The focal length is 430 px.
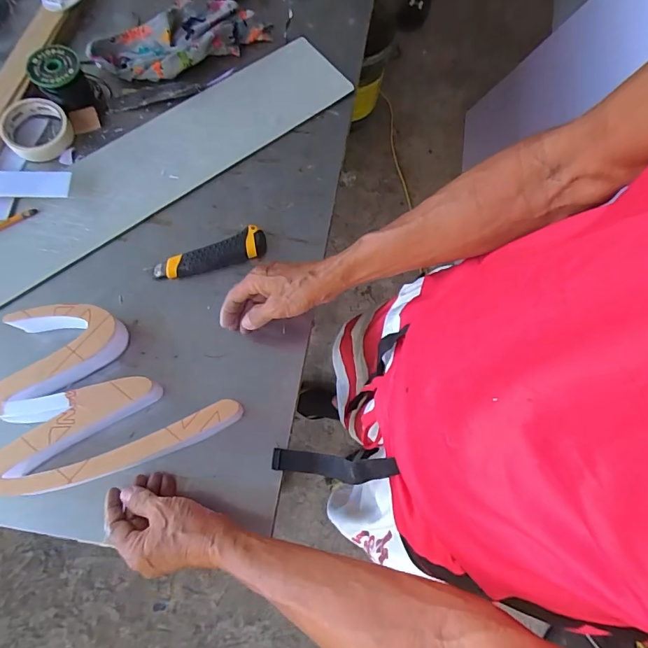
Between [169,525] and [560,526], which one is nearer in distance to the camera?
[560,526]

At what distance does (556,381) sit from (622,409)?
34 millimetres

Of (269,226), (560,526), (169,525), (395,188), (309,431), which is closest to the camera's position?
(560,526)

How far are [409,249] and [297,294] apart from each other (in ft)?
0.421

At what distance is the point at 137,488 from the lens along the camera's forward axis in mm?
466

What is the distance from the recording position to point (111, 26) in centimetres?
70.5

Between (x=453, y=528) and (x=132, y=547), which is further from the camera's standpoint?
(x=132, y=547)

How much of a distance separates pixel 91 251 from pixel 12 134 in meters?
0.226

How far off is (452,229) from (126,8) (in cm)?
68.7

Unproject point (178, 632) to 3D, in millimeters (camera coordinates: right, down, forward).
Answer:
(-369, 783, 1093)

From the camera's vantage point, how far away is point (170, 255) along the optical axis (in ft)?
1.931

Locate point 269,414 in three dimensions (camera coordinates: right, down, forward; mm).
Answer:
(-68, 113, 536)

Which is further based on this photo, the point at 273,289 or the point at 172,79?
the point at 172,79

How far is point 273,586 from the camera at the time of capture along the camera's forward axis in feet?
1.172

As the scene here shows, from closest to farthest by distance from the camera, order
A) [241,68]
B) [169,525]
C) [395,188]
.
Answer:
[169,525], [241,68], [395,188]

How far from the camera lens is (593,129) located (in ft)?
1.002

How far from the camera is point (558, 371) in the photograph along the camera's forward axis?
22.3 cm

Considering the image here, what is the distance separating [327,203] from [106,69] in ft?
1.311

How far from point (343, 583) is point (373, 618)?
0.036 m

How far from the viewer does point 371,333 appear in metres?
0.616

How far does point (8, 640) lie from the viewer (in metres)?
1.072

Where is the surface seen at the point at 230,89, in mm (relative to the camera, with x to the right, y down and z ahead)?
(-147, -368, 677)

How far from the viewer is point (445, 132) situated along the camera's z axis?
165.7 cm
